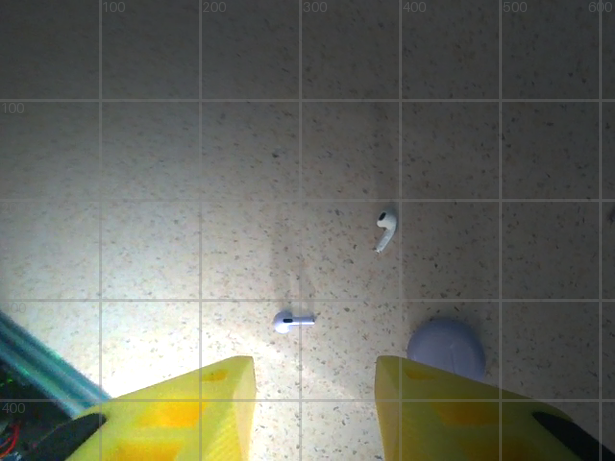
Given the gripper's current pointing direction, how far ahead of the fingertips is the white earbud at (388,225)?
roughly 178 mm

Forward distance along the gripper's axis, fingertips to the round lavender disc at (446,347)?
roughly 118 mm

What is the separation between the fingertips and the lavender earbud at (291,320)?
roughly 202 mm

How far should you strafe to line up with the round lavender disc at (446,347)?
right by 87 mm

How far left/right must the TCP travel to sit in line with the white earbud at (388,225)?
right by 55 mm

